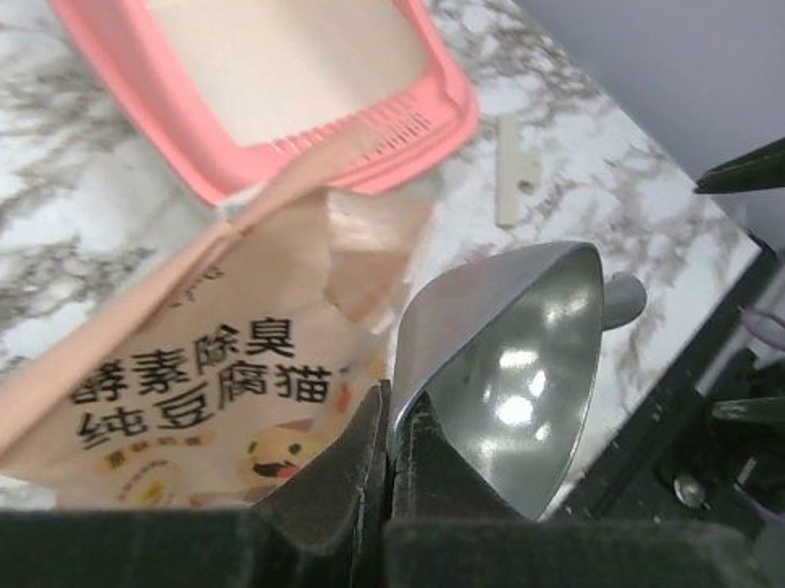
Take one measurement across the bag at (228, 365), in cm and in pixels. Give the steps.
Physical span ≈ 22.9 cm
Opposite edges: (57, 493), (429, 217)
Span in the image = √((429 − 57)² + (493 − 217)²) = 463 px
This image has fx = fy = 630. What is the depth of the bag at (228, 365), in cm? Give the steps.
Depth = focal length × physical span ÷ span in the image = 630 × 22.9 ÷ 463 = 31.2 cm
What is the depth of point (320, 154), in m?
0.232
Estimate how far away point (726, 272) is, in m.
0.720
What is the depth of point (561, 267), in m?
0.192
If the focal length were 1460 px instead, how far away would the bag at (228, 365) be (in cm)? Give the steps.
Depth = focal length × physical span ÷ span in the image = 1460 × 22.9 ÷ 463 = 72.2 cm
